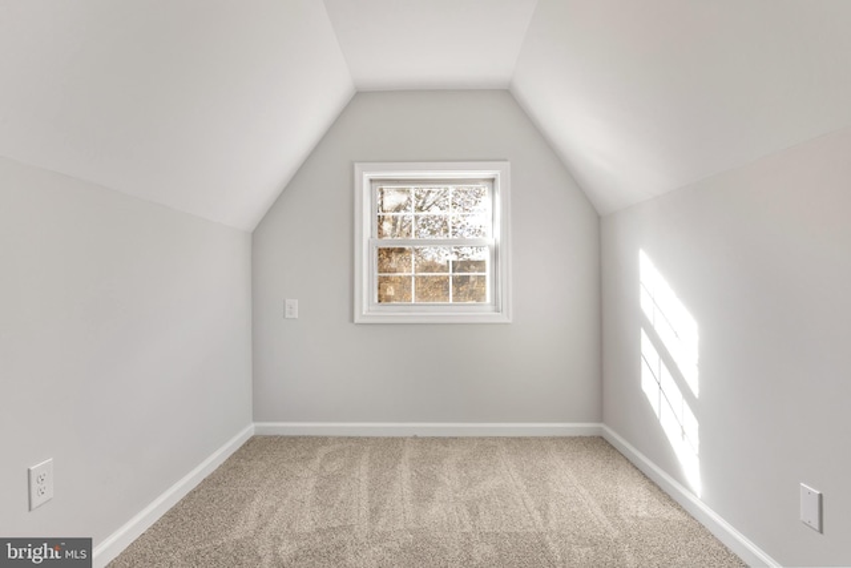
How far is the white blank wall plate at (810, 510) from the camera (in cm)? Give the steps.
Edge pixels: (801, 483), (821, 532)
Physical size: about 16.3 cm
Apparent size = sqrt((821 - 801)^2 + (532 - 483)^2) = 53 px
Focal length: about 450 px
Depth = focal length * physical size / apparent size = 450 * 16.3 / 53 = 138.4 cm
